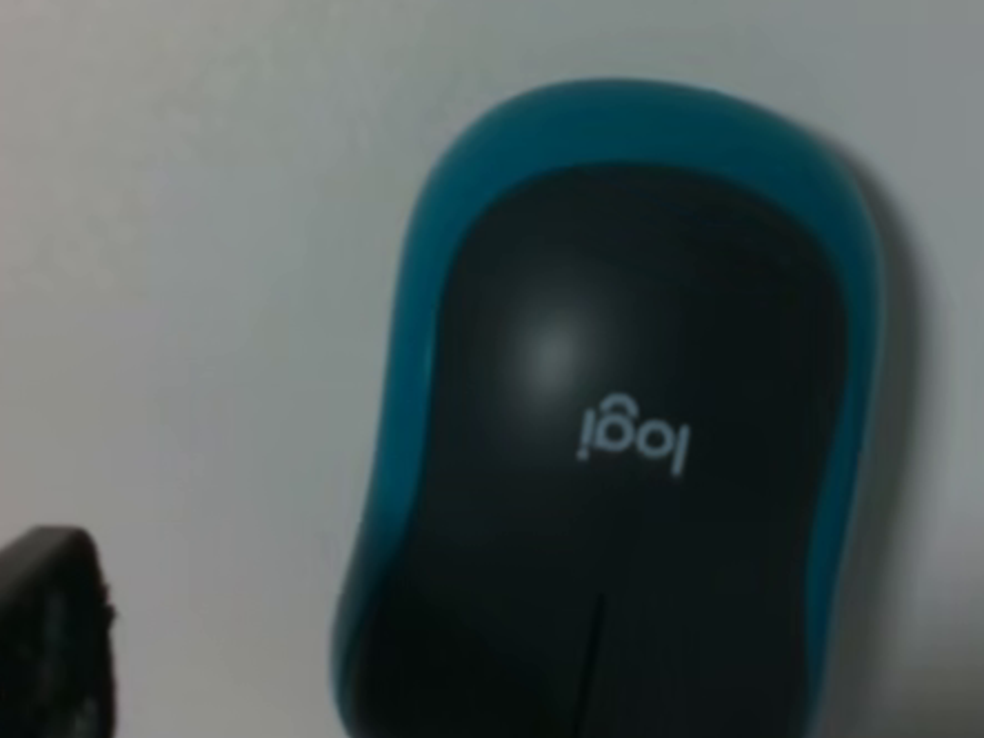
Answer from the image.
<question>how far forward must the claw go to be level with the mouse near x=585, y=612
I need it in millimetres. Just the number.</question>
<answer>14</answer>
